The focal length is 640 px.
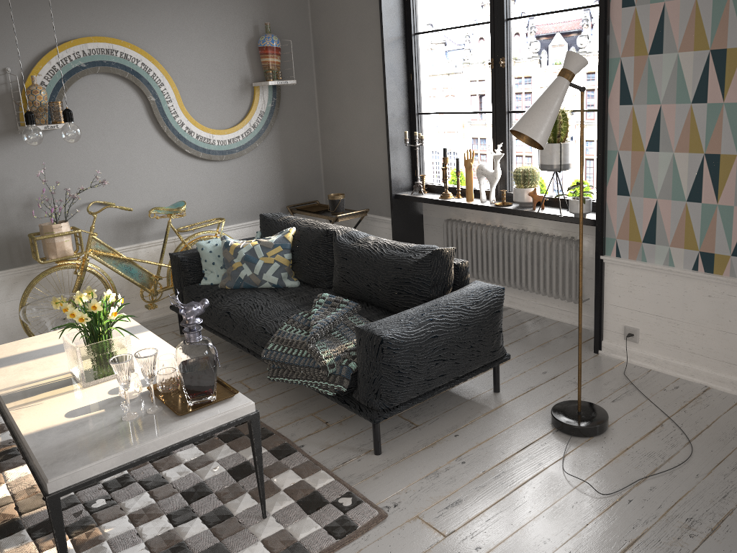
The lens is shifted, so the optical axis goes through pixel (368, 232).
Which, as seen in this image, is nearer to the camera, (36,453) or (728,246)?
(36,453)

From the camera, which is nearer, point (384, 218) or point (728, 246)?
point (728, 246)

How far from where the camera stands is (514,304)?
4.59 meters

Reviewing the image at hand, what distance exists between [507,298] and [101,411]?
3035 mm

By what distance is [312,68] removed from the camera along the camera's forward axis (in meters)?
5.49

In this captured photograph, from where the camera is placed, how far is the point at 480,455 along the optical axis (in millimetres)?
2803

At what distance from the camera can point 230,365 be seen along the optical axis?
3.92 m

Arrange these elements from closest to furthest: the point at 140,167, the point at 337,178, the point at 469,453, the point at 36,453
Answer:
the point at 36,453 → the point at 469,453 → the point at 140,167 → the point at 337,178

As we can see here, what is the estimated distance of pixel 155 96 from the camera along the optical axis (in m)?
4.63

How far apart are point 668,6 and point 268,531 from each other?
297 cm

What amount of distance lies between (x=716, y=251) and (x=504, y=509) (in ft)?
5.55

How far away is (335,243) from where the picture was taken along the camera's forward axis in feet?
12.4

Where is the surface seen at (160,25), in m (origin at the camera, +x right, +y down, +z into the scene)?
(-1.51, -1.51, 4.63)

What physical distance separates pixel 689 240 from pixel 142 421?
2703 millimetres

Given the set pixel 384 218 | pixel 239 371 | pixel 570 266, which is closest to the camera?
pixel 239 371

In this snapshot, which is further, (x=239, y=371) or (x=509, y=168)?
(x=509, y=168)

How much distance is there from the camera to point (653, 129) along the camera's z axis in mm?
3279

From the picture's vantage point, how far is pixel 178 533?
2408 millimetres

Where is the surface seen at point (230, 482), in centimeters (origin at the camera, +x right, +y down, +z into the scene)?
(-59, 106, 271)

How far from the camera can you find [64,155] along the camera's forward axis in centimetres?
433

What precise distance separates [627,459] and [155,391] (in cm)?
197

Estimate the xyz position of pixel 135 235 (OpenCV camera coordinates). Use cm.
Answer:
(-172, 2, 471)

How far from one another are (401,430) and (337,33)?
3344 mm
